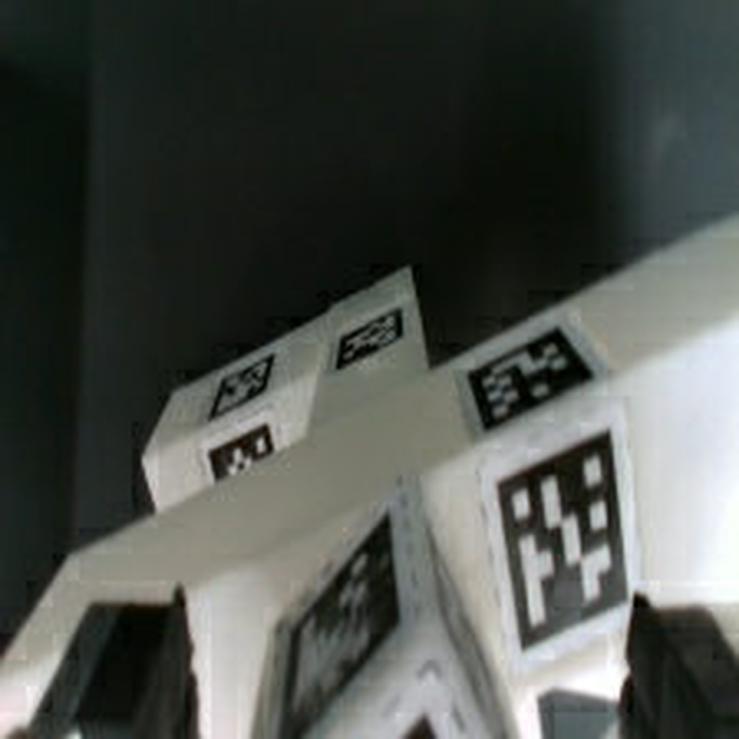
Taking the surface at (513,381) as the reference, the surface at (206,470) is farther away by sixty millimetres.
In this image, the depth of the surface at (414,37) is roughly one hundred seventy-five millimetres.
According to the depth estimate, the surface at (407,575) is sixty-eight millimetres from the camera.
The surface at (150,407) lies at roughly one hundred ninety-four millimetres from the camera.
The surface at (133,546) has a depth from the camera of one hundred eleven millimetres.
